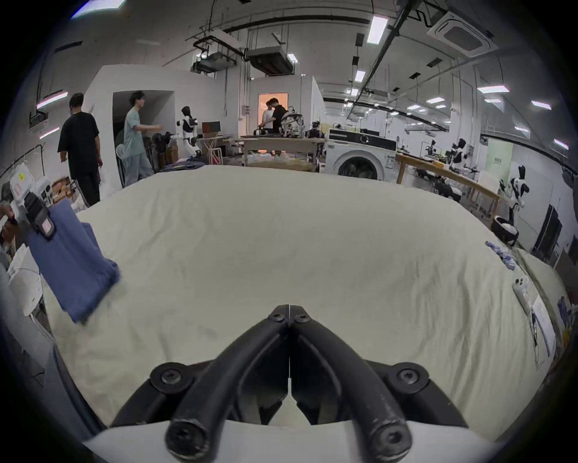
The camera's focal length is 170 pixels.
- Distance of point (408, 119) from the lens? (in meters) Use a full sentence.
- Seen from the camera, point (408, 119) lies at a depth of 5.269 meters.
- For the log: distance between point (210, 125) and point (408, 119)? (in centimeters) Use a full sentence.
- The real-world distance between point (210, 125) and point (408, 119) is approximately 795.3 centimeters.
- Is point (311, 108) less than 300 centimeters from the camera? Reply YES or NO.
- NO
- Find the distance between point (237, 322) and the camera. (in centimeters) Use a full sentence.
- Looking through the camera, point (237, 322) is about 19.7 centimeters away.
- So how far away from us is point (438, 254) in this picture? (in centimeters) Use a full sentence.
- The camera sees point (438, 254) at a depth of 31.4 centimeters.
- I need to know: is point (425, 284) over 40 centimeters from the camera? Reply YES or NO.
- NO
